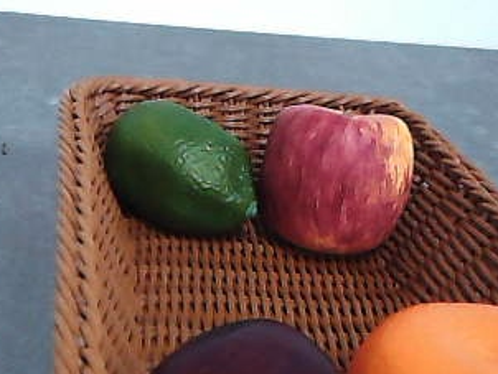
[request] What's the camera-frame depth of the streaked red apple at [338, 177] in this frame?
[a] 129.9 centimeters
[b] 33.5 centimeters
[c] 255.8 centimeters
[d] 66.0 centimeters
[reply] [b] 33.5 centimeters
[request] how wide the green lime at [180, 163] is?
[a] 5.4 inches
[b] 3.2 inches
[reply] [b] 3.2 inches
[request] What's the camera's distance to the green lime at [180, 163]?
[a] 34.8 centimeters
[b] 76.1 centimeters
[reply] [a] 34.8 centimeters
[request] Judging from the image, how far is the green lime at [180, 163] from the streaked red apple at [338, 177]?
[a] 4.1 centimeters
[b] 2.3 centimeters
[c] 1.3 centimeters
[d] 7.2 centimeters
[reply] [d] 7.2 centimeters
